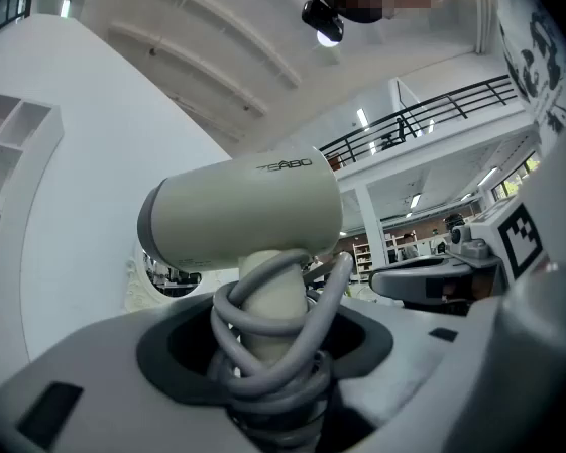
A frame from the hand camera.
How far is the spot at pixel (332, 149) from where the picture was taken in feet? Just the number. 11.3
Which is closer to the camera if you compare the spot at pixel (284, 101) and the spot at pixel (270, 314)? spot at pixel (270, 314)
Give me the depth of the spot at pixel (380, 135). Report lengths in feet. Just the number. 9.1
